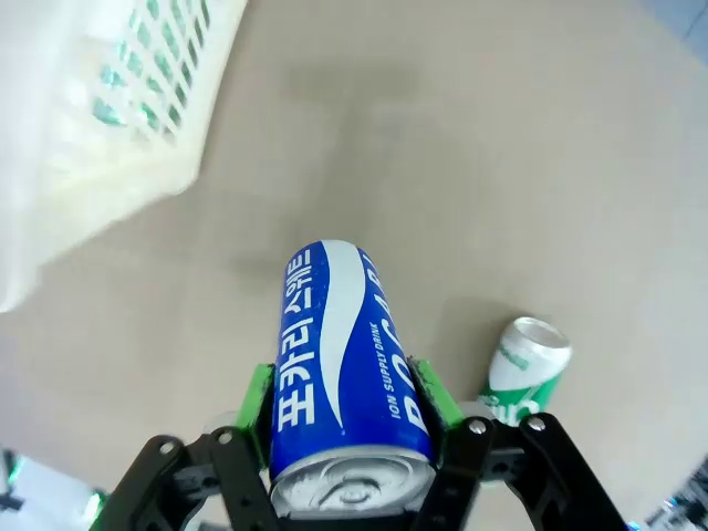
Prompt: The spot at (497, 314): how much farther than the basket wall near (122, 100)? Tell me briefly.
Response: Estimated 0.161 m.

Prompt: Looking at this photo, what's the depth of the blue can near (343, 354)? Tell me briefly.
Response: Roughly 0.123 m from the viewpoint.

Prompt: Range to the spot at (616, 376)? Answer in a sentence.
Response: The spot at (616, 376) sits about 0.320 m away.

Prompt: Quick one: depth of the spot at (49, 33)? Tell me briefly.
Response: Estimated at 0.062 m.

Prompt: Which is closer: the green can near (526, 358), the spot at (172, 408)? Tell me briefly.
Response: the green can near (526, 358)

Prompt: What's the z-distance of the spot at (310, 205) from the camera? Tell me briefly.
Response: Roughly 0.243 m.

